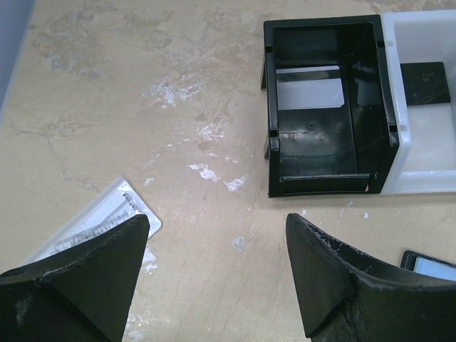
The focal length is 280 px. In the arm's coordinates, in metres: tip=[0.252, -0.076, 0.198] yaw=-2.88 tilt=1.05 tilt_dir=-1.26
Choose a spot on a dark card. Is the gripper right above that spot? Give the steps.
Dark card: at (425, 78)
Going straight down, the gripper lands at: (233, 228)
Gap right in the image ≈ 0.238 m
Gap up in the image ≈ 0.182 m
Image right, in the arm's axes = (cos(yaw), sin(yaw)) = (cos(-2.88), sin(-2.88)) = (-0.966, -0.259)
Image up, in the arm's axes = (-sin(yaw), cos(yaw)) = (0.259, -0.966)
Move = gap right · image right + gap up · image up = 0.238 · (-0.966, -0.259) + 0.182 · (0.259, -0.966) = (-0.183, -0.237) m
Target = tip + move = (0.252, -0.076) + (-0.183, -0.237) = (0.069, -0.313) m
Distance to move = √((-0.183)² + (-0.237)²) = 0.299 m
Lined up (within 0.02 m)? 0.299 ≥ 0.02, so no
